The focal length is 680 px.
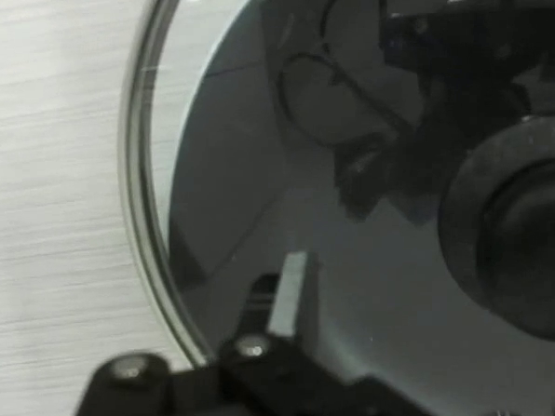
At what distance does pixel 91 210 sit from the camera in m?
0.358

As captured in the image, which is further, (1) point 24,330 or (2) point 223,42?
(1) point 24,330

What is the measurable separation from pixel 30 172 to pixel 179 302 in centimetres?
16.6

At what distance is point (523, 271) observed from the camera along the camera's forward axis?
157 millimetres

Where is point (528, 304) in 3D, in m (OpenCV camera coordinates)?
(0.060, 0.023, 0.158)

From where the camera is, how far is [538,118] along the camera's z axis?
0.545ft

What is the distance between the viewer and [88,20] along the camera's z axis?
34.3 cm

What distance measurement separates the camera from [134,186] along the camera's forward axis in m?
0.219

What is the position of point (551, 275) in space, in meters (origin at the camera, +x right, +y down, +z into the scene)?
(0.065, 0.016, 0.155)

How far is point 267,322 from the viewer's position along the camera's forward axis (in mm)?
126

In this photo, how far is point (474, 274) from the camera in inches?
6.51

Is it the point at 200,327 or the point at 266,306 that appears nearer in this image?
the point at 266,306

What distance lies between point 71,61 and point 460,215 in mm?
242

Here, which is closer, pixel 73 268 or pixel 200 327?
pixel 200 327

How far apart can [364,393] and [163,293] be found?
5.54 inches

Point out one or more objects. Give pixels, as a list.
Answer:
- lid (372, 301)

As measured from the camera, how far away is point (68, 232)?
363 millimetres

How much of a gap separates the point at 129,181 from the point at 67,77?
0.504 feet
